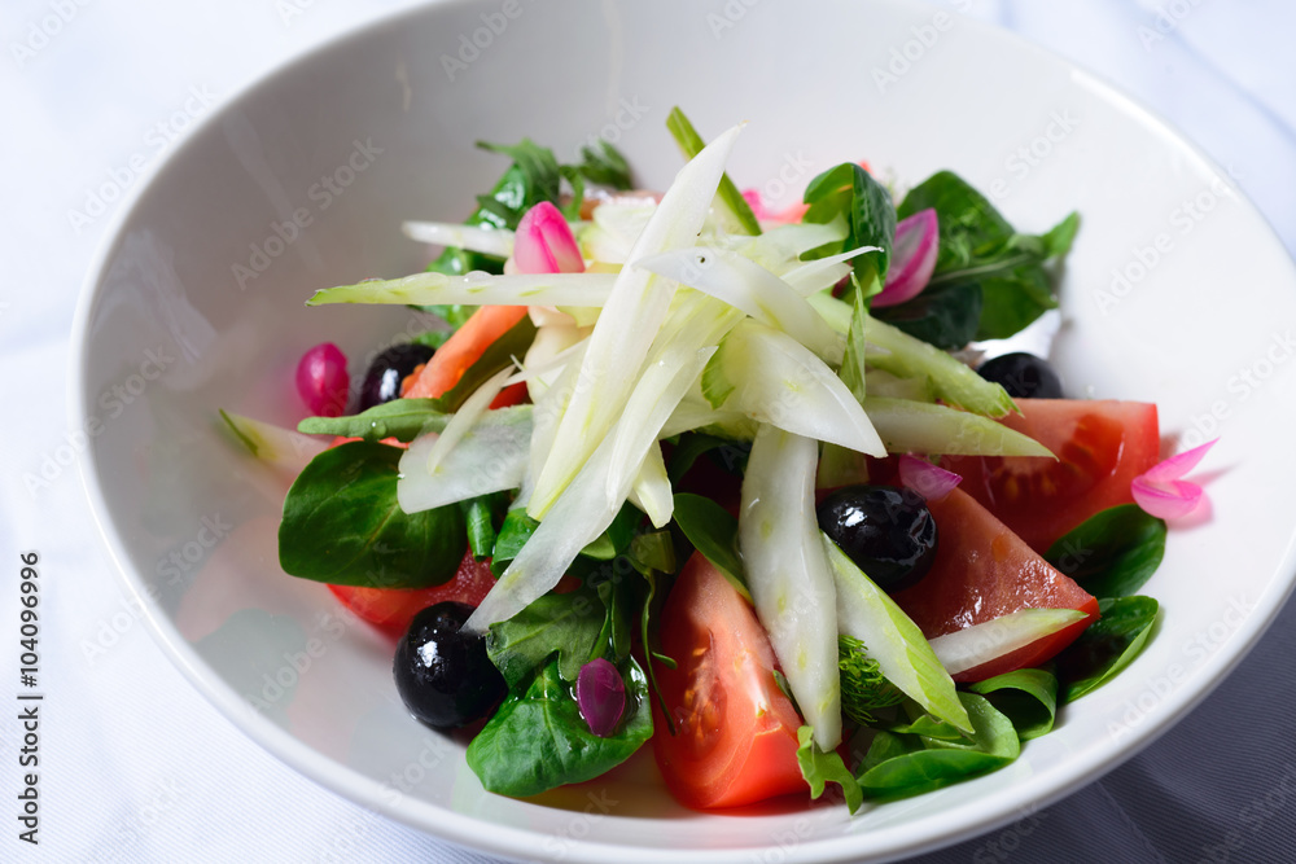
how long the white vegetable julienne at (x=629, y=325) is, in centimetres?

Measured along its longest side, the white vegetable julienne at (x=629, y=325) is about 8.4 cm.

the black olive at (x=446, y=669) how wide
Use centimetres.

The black olive at (x=446, y=669) has a width of 2.3 cm.

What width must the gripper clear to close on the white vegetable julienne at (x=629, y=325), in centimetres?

The physical width of the white vegetable julienne at (x=629, y=325) comes out to 1.1 cm.

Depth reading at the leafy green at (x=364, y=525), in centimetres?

The estimated depth of the leafy green at (x=364, y=525) from the camera is 28.1 cm.

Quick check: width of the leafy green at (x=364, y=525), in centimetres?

A gripper closing on the leafy green at (x=364, y=525) needs an opening of about 2.9 cm.

